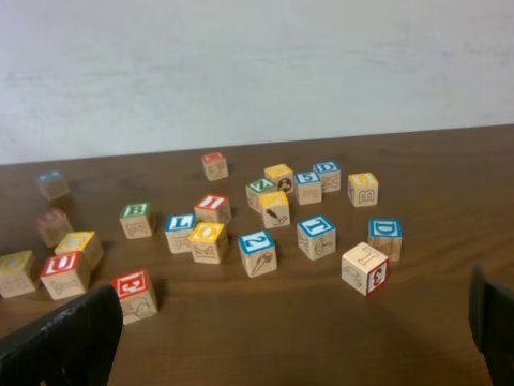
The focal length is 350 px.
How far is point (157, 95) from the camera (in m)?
0.569
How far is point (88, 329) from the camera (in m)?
0.077
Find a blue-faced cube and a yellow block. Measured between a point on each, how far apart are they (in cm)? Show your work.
Blue-faced cube: at (316, 234), depth ≈ 34.1 cm
Yellow block: at (207, 232), depth ≈ 35.2 cm
Offset across the image ≈ 11.0 cm
Depth offset = 35.2 − 34.1 = 1.1 cm
Distance = √(offset across the image² + depth offset²) = √(11.0² + 1.1²) = 11.1 cm
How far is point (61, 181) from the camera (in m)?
0.500
